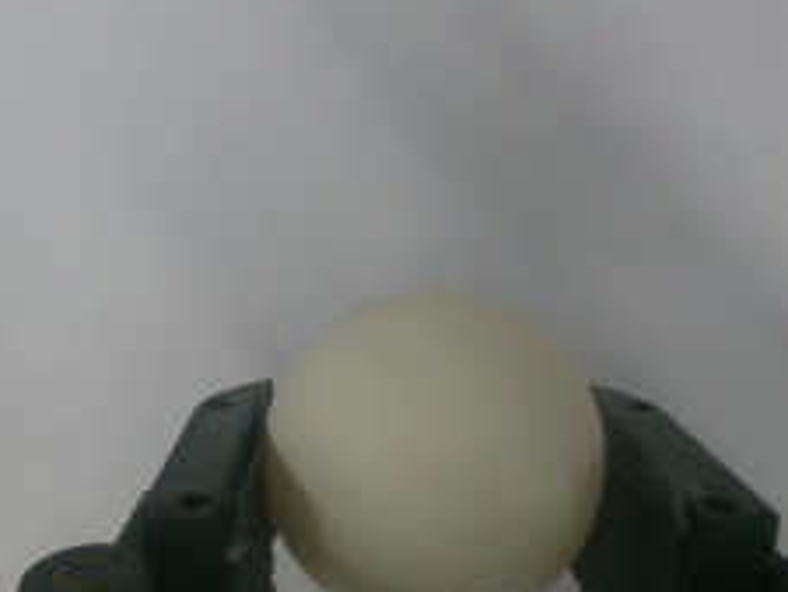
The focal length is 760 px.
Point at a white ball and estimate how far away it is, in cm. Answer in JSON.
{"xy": [436, 460], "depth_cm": 8.0}
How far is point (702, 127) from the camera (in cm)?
16.1
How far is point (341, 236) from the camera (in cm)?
16.1
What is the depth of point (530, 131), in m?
0.161
